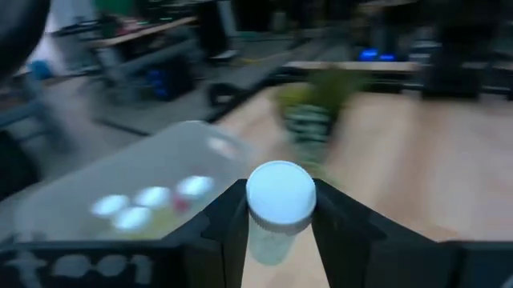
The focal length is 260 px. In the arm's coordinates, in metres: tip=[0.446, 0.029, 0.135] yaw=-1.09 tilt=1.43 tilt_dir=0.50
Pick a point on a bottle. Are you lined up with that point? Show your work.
Bottle: at (280, 192)
Spot straight below the gripper: (282, 192)
Offset right in the picture ≈ -0.001 m
Offset up in the picture ≈ -0.012 m
Picture right, in the arm's axes = (cos(yaw), sin(yaw)) = (cos(-1.09), sin(-1.09)) = (0.462, -0.887)
Picture up, in the arm's axes = (-sin(yaw), cos(yaw)) = (0.887, 0.462)
Move = offset right · picture right + offset up · picture up = -0.001 · (0.462, -0.887) + (-0.012) · (0.887, 0.462) = (-0.011, -0.005) m
Goal = tip + move = (0.446, 0.029) + (-0.011, -0.005) = (0.435, 0.024) m
Length of the move = √((-0.011)² + (-0.005)²) = 0.012 m
Lined up (within 0.02 m)? 0.012 < 0.02, so yes
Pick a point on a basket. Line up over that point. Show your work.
Basket: at (121, 201)
Spot straight below the gripper: (282, 192)
Offset right in the picture ≈ -0.162 m
Offset up in the picture ≈ 0.116 m, ignoring height (the point only appears below the landing spot because of the viewpoint)
Picture right, in the arm's axes = (cos(yaw), sin(yaw)) = (cos(-1.09), sin(-1.09)) = (0.462, -0.887)
Picture up, in the arm's axes = (-sin(yaw), cos(yaw)) = (0.887, 0.462)
Move = offset right · picture right + offset up · picture up = -0.162 · (0.462, -0.887) + 0.116 · (0.887, 0.462) = (0.028, 0.197) m
Goal = tip + move = (0.446, 0.029) + (0.028, 0.197) = (0.474, 0.226) m
Length of the move = √(0.028² + 0.197²) = 0.199 m
Lined up before moving (within 0.02 m)? 0.199 ≥ 0.02, so no
